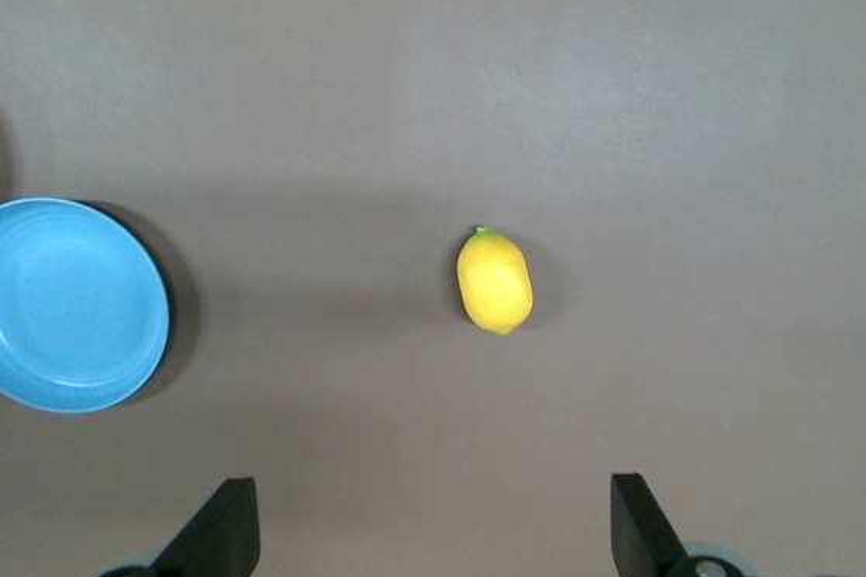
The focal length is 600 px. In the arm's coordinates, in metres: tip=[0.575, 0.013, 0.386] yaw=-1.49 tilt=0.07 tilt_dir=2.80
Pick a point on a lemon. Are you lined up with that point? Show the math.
Lemon: at (494, 281)
Spot straight below the gripper: (470, 264)
Offset right in the picture ≈ 0.019 m
Offset up in the picture ≈ -0.013 m
Picture right, in the arm's axes = (cos(yaw), sin(yaw)) = (cos(-1.49), sin(-1.49)) = (0.081, -0.997)
Picture up, in the arm's axes = (-sin(yaw), cos(yaw)) = (0.997, 0.081)
Move = offset right × picture right + offset up × picture up = 0.019 × (0.081, -0.997) + (-0.013) × (0.997, 0.081) = (-0.011, -0.020) m
Goal = tip + move = (0.575, 0.013) + (-0.011, -0.020) = (0.564, -0.007) m
Length of the move = √((-0.011)² + (-0.020)²) = 0.023 m
Lined up (within 0.02 m)? 0.023 ≥ 0.02, so no
